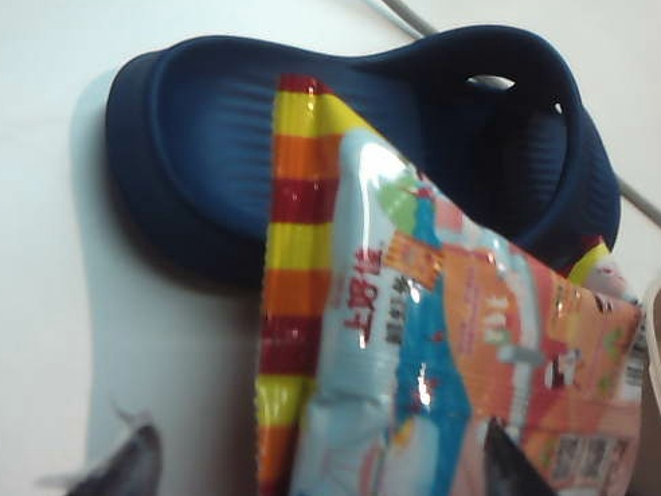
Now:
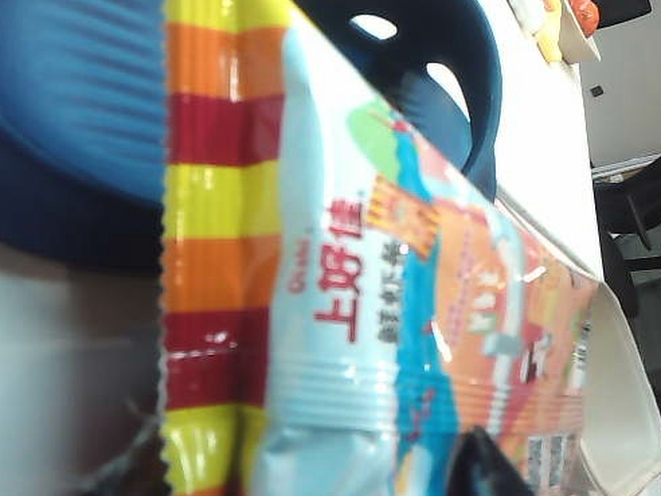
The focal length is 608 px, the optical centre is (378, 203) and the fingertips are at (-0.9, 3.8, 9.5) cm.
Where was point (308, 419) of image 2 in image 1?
[336, 387]
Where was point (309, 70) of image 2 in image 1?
[354, 162]
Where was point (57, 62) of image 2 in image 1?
[230, 152]
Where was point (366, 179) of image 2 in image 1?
[386, 233]
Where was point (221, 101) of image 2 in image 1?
[304, 182]
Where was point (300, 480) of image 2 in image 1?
[330, 425]
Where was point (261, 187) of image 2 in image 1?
[323, 238]
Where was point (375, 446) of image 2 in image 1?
[377, 409]
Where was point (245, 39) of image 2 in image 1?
[320, 142]
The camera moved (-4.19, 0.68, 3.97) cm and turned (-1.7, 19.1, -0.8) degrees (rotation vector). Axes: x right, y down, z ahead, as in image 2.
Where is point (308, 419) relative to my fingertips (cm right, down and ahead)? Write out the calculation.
Same point in image 1: (336, 387)
Lens distortion: small
Corrected for the turn = (336, 387) rotated by (1.7, -19.1, 0.8) degrees = (118, 380)
Shift in x = 118 − 308 = -190 px
Pixels from centre = 118 − 378 = -260 px
Depth = (focal length × move right − pixels from centre × move ahead) ÷ shift = (608 × (-4.19) − (-260) × 3.97) ÷ (-190) = (-2547.52 − (-1032.2)) ÷ (-190) = -1515.32 ÷ (-190) = 8.0 cm
Right of the camera = (x − centre x) × depth ÷ focal length = (308 − 378) × 8.0 ÷ 608 = -0.9 cm
Down from the camera = (y − centre y) × depth ÷ focal length = (419 − 203) × 8.0 ÷ 608 = 2.8 cm
Offset = (right, down, depth) − fingertips = (-0.9, 2.8, 8.0) − (-0.9, 3.8, 9.5) = (0.0, -1.0, -1.5) cm
Would closing now pinch that exact spot? maybe
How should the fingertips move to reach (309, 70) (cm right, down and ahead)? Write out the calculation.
Same point in image 1: (354, 162)
Lens distortion: small
Corrected for the turn = (354, 162) rotated by (1.7, -19.1, 0.8) degrees = (141, 138)
Shift in x = 141 − 309 = -168 px
Pixels from centre = 141 − 378 = -237 px
Depth = (focal length × move right − pixels from centre × move ahead) ÷ shift = (608 × (-4.19) − (-237) × 3.97) ÷ (-168) = (-2547.52 − (-940.89)) ÷ (-168) = -1606.63 ÷ (-168) = 9.6 cm
Right of the camera = (x − centre x) × depth ÷ focal length = (309 − 378) × 9.6 ÷ 608 = -1.1 cm
Down from the camera = (y − centre y) × depth ÷ focal length = (70 − 203) × 9.6 ÷ 608 = -2.1 cm
Offset = (right, down, depth) − fingertips = (-1.1, -2.1, 9.6) − (-0.9, 3.8, 9.5) = (-0.2, -5.9, 0.1) cm
Would closing now pinch that exact spot? no
